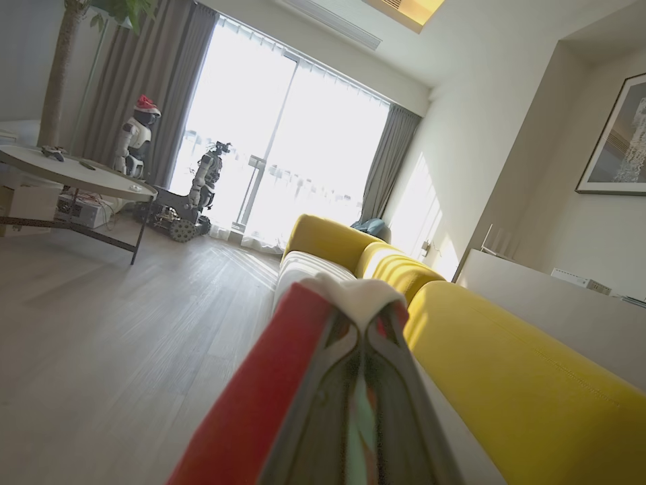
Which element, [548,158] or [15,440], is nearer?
[15,440]

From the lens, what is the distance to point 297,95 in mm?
3602

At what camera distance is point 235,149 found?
3606 mm

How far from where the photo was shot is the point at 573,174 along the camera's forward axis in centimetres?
164.7

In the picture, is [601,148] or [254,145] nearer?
[601,148]

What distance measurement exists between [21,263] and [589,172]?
2.84 metres

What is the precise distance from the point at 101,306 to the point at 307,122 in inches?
106.56

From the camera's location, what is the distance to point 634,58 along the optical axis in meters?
1.53

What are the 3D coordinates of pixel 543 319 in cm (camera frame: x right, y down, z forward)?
(83.4, 29.4, 118.1)

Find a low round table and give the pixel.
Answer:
(75, 171)

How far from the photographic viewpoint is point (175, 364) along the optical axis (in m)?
1.39

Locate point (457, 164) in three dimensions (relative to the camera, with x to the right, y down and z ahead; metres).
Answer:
(1.014, -0.592, 2.429)

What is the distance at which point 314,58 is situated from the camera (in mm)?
3461

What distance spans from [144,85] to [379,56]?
2.31 metres

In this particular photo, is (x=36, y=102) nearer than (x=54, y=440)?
No

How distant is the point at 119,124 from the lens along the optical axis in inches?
127.99

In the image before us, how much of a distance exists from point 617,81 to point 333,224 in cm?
205.0

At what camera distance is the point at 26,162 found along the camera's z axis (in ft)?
5.67
